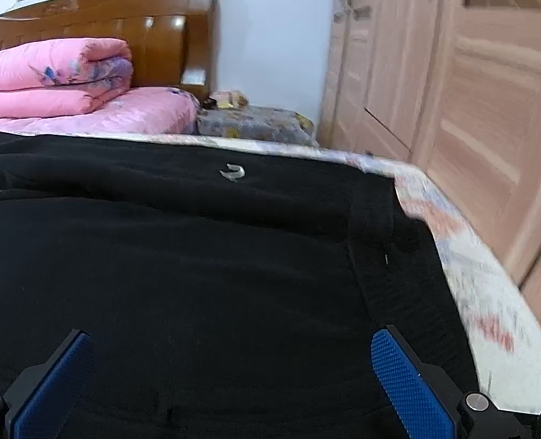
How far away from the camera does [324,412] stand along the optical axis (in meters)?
0.154

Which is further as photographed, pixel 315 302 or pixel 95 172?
pixel 95 172

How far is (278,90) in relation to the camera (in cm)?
171.9

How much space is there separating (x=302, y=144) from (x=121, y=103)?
786mm

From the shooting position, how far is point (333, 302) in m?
0.233

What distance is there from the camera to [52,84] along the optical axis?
100.7cm

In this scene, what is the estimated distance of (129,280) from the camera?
22.0 centimetres

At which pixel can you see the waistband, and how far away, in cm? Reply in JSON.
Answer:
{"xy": [387, 281], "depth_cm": 25.4}

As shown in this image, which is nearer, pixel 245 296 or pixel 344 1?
pixel 245 296

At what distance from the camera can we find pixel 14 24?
4.290 ft

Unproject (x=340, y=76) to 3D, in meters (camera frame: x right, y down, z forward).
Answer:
(0.304, -0.601, 1.294)

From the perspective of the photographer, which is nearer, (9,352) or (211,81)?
(9,352)

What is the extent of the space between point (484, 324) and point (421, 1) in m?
0.660

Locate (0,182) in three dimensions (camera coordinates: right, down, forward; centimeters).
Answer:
(-33.7, -5.3, 31.7)

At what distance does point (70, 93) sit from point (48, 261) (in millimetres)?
1122

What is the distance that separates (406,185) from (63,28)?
1889 millimetres

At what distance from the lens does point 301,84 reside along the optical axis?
5.577 feet

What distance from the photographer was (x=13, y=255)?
0.720 ft
